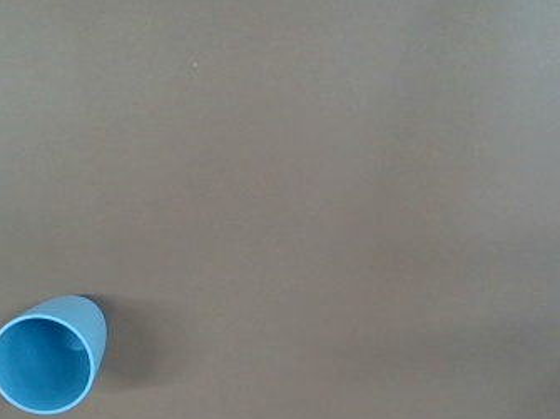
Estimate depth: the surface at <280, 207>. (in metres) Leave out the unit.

0.556

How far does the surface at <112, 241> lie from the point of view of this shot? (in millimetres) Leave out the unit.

550

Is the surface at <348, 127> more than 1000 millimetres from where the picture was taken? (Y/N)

N

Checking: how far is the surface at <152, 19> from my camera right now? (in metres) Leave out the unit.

0.533

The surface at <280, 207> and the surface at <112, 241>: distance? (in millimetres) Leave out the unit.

146

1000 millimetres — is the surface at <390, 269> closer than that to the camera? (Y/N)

Y

